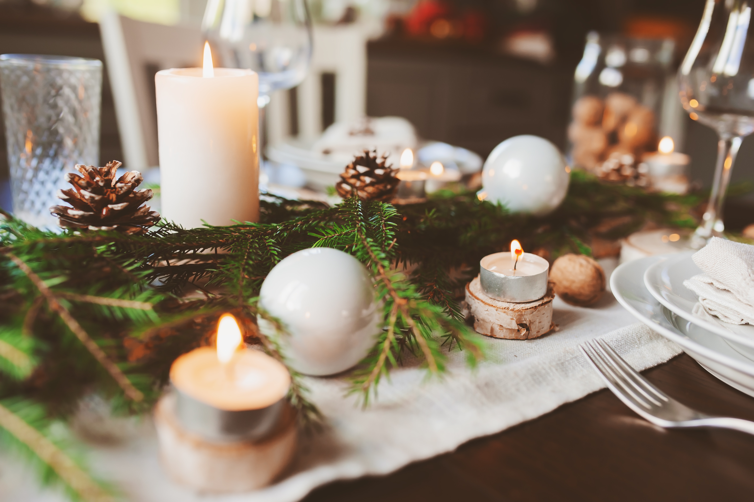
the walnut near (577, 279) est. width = 3.0 cm.
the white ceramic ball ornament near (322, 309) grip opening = 5.7 cm.
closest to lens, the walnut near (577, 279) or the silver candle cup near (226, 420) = The silver candle cup.
